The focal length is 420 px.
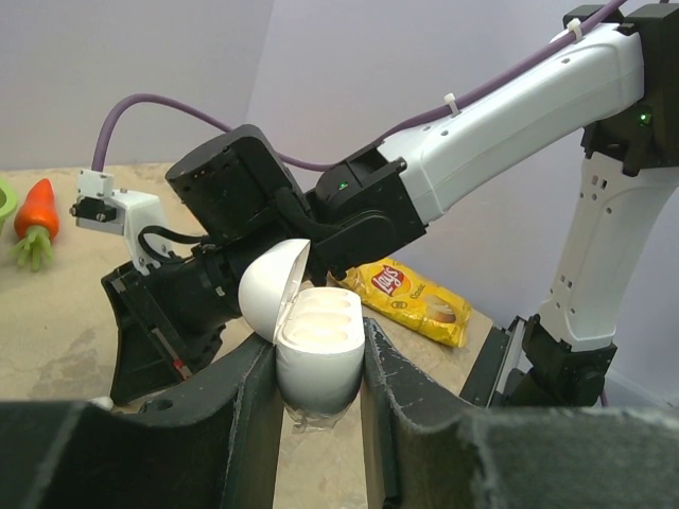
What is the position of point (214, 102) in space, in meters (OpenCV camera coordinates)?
(-0.279, -0.331, 0.875)

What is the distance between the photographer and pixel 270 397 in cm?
10.0

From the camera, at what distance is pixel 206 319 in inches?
12.06

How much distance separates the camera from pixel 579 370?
42.9 centimetres

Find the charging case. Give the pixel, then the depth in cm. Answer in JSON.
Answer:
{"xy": [318, 337], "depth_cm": 10.8}

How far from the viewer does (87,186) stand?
0.288m

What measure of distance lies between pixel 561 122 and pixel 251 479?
0.302 m

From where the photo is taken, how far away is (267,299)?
4.30 inches

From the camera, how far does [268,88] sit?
92.5 cm

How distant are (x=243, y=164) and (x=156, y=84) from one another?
2.016 ft

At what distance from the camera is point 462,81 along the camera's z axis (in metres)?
0.727

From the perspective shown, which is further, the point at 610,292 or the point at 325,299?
the point at 610,292

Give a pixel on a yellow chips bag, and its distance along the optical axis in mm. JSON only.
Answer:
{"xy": [414, 297], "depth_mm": 664}

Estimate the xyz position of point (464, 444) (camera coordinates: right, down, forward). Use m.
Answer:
(0.009, 0.015, 0.032)

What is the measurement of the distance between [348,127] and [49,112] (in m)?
0.514

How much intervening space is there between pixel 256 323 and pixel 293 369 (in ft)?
0.054

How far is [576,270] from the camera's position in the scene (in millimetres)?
395

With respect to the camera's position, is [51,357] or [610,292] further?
[610,292]

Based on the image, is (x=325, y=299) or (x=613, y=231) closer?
(x=325, y=299)
